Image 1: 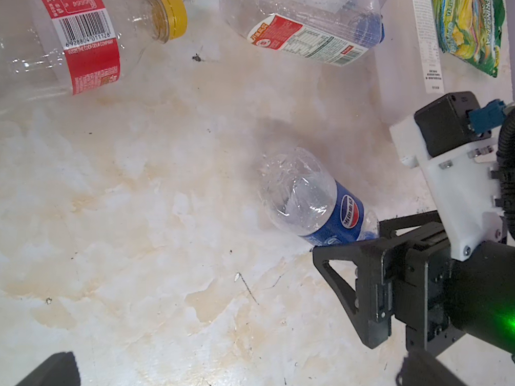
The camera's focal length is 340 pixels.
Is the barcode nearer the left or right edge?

left

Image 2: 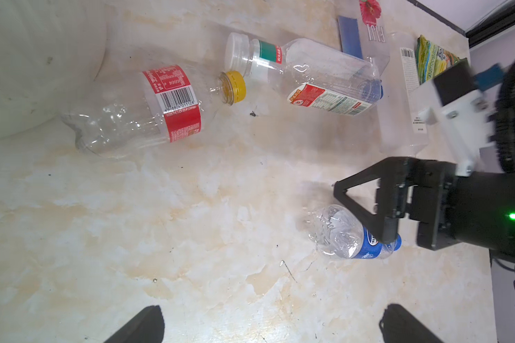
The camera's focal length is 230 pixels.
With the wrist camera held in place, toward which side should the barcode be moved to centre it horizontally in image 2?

right

